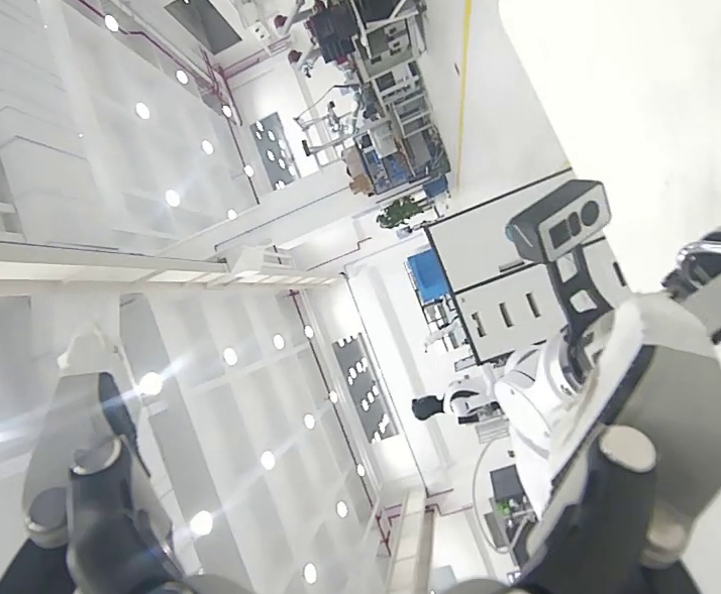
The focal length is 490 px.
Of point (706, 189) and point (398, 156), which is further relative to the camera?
point (398, 156)

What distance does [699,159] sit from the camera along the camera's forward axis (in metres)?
0.403

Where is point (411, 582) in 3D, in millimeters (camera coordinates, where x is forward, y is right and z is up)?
(5813, 632, -3434)

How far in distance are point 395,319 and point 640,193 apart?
19.563 ft

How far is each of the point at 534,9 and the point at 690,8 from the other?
1.001 ft

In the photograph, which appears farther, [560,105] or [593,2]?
[560,105]

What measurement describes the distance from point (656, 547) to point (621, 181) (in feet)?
1.895

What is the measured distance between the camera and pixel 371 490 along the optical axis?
6.669 m

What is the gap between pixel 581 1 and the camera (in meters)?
0.477

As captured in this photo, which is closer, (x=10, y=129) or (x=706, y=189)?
(x=706, y=189)

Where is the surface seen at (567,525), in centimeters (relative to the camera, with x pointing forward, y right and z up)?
(7.3, 3.1, -3.4)

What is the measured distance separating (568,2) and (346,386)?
650.2 centimetres

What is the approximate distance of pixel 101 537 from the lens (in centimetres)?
7.0

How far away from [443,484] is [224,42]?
685.9cm

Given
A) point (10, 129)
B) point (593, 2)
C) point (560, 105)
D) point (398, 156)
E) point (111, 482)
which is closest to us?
point (111, 482)

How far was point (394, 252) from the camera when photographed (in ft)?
21.295

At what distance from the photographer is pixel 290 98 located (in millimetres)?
6734

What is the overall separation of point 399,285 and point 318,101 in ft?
8.919

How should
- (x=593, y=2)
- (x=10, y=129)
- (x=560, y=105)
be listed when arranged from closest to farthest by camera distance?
(x=593, y=2), (x=560, y=105), (x=10, y=129)

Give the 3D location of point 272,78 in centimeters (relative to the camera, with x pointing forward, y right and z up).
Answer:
(677.6, -124.2, 315.6)

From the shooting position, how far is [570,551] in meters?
0.070

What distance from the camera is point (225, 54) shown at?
687.2cm

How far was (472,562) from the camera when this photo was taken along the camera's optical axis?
19.446ft
